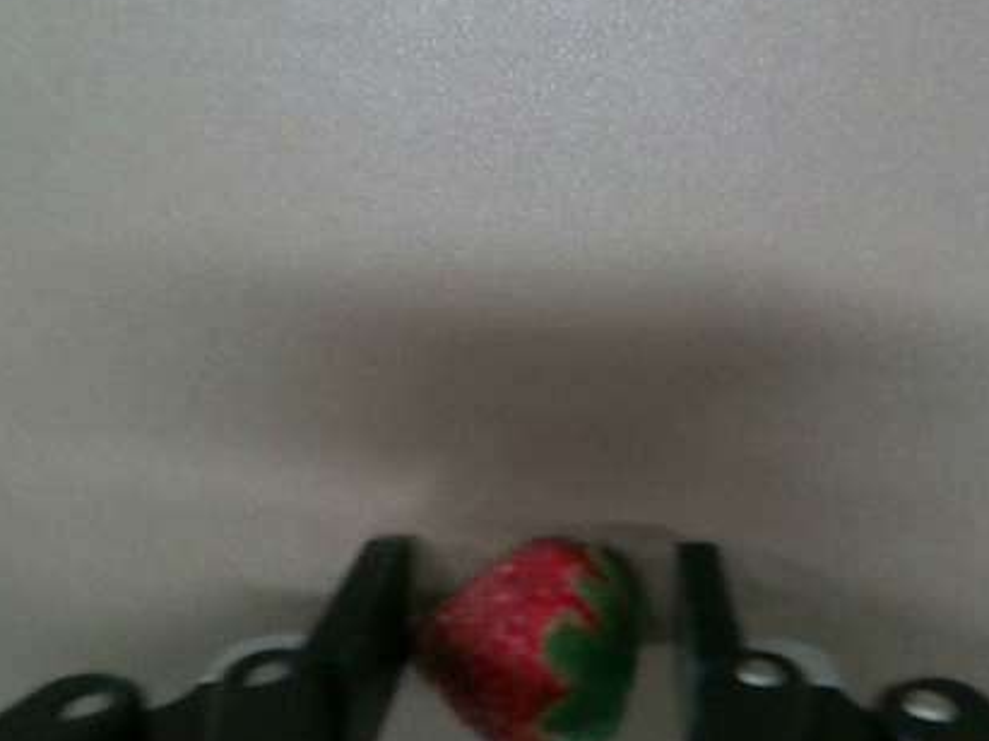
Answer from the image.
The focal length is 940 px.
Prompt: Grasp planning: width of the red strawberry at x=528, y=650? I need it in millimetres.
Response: 32 mm

